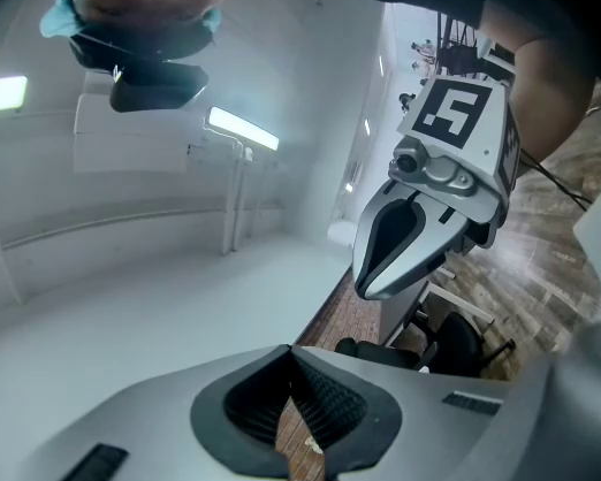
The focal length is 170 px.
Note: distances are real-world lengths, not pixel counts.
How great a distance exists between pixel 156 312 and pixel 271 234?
253.7cm

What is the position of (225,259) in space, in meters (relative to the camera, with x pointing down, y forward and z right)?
(0.219, 1.968, -0.910)

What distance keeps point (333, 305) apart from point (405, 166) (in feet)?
6.644

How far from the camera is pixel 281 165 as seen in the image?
127.07 inches

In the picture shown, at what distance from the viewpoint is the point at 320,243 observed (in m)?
3.517

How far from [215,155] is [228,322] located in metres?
1.582

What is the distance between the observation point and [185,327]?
0.938m

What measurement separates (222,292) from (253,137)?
6.005 ft

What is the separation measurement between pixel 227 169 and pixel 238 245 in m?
1.135

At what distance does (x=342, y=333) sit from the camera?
1.542 metres

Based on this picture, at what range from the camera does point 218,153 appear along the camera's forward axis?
1.593m

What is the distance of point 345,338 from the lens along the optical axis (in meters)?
1.309

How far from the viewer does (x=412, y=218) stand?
0.151 meters

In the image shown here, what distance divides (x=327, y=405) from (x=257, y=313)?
1.385 metres

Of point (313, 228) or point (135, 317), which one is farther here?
point (313, 228)

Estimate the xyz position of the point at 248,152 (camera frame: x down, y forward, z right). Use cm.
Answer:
(-104.3, 189.1, -59.4)

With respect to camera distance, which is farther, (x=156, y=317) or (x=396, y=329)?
(x=396, y=329)

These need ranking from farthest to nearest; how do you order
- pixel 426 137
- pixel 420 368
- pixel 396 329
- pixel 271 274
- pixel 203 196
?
pixel 203 196 > pixel 271 274 > pixel 396 329 > pixel 420 368 > pixel 426 137

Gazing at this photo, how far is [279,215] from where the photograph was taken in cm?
356.2

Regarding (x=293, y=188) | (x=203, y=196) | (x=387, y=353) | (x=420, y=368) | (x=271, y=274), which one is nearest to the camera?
(x=420, y=368)

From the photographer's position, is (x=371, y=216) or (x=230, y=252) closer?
(x=371, y=216)

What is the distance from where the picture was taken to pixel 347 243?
3.388 meters

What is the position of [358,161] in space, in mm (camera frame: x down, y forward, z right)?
(-2047, 4272, 1501)
